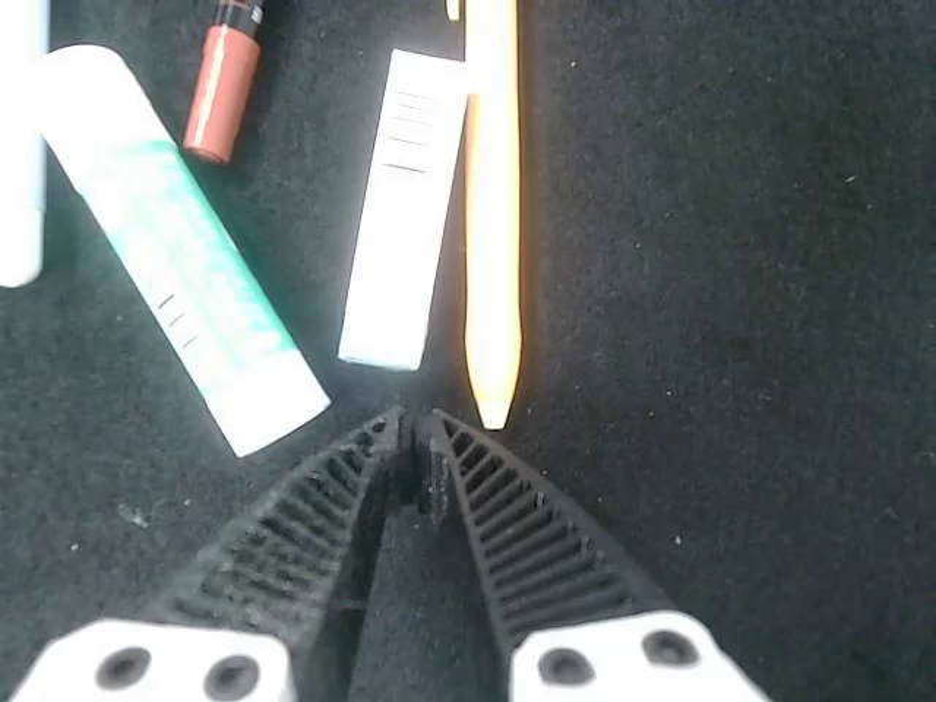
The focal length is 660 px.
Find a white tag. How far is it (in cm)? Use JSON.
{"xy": [401, 230], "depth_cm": 14.4}
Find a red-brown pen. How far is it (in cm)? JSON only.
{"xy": [231, 50], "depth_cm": 14.4}
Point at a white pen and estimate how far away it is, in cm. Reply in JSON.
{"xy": [24, 43], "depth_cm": 14.6}
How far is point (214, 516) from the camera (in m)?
0.145
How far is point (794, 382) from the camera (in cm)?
14.9
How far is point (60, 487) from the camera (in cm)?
14.3
